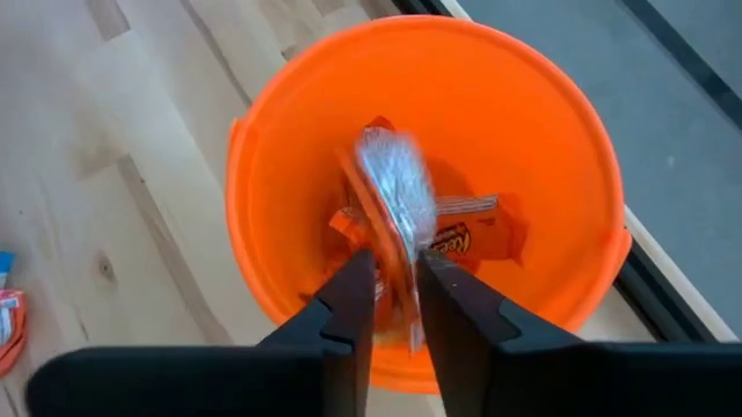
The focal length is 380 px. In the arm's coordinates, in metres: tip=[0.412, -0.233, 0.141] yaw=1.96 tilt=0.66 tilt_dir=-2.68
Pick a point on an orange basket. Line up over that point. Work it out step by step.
Orange basket: at (557, 151)
Going straight down, the gripper lands at: (396, 299)
Error right in the picture ~ 0.068 m
Error up in the picture ~ 0.056 m
Picture right, in the arm's axes = (cos(yaw), sin(yaw)) = (cos(1.96), sin(1.96)) = (-0.379, 0.925)
Picture up, in the arm's axes = (-sin(yaw), cos(yaw)) = (-0.925, -0.379)
Move = error right * picture right + error up * picture up = 0.068 * (-0.379, 0.925) + 0.056 * (-0.925, -0.379) = (-0.078, 0.042) m
Target = tip + move = (0.412, -0.233) + (-0.078, 0.042) = (0.334, -0.191) m
Length of the move = sqrt((-0.078)**2 + 0.042**2) = 0.089 m
Lined up already (within 0.02 m)? 0.089 >= 0.02, so no
